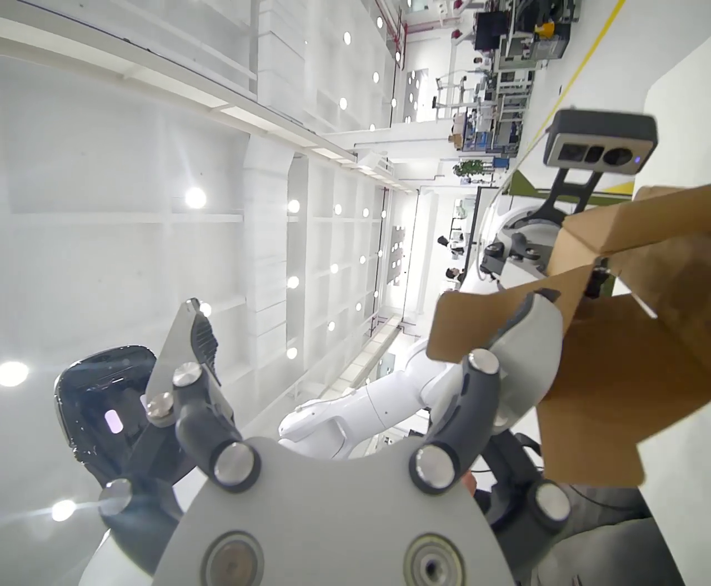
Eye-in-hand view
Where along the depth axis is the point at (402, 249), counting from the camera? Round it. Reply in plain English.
Measured from the camera, the point at (402, 249) is 662 cm away.

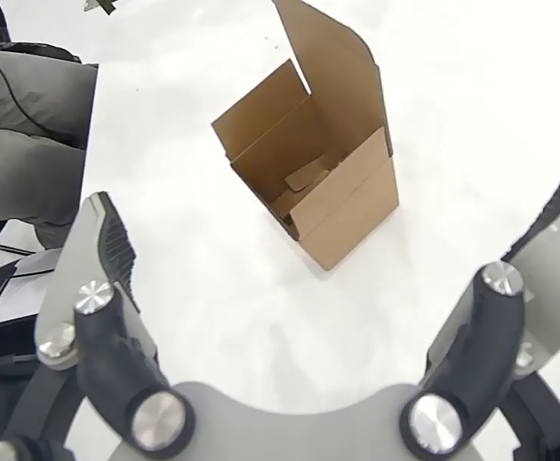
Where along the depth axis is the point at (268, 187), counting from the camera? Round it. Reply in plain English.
Measured from the camera, the point at (268, 187) is 31 cm away.

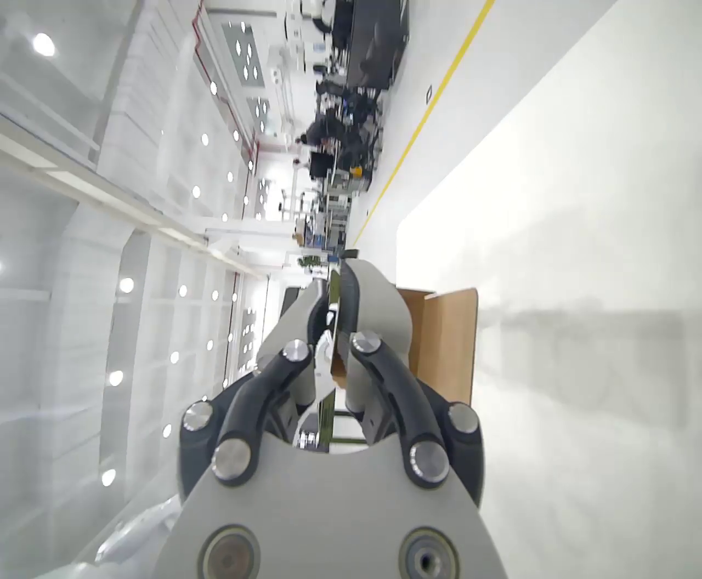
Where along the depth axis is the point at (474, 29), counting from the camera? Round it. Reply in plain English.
Measured from the camera, the point at (474, 29) is 136 cm away.

